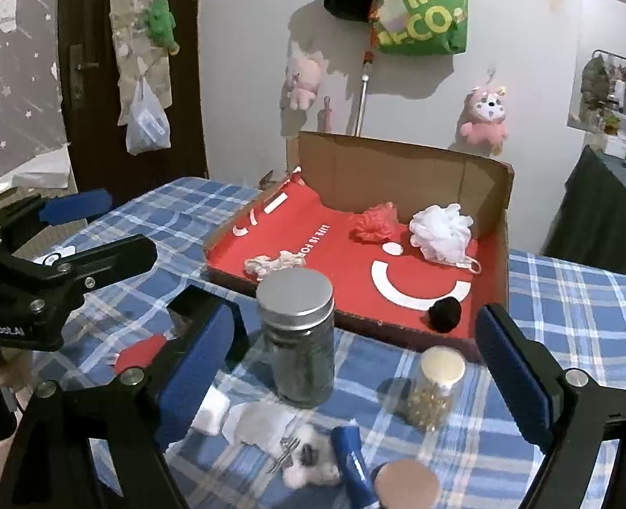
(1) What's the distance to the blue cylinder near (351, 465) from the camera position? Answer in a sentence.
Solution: The blue cylinder near (351, 465) appears at a camera distance of 22.6cm.
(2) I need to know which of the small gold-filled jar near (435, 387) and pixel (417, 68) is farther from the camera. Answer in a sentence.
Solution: In terms of distance to the camera, between the small gold-filled jar near (435, 387) and pixel (417, 68) the larger belongs to pixel (417, 68).
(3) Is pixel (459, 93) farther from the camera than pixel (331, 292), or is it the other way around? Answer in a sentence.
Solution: Measured from the camera, the farther of pixel (459, 93) and pixel (331, 292) is pixel (459, 93).
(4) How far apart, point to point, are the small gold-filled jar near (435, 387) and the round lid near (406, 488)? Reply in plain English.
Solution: Straight-line distance, the small gold-filled jar near (435, 387) to the round lid near (406, 488): 9.0cm.
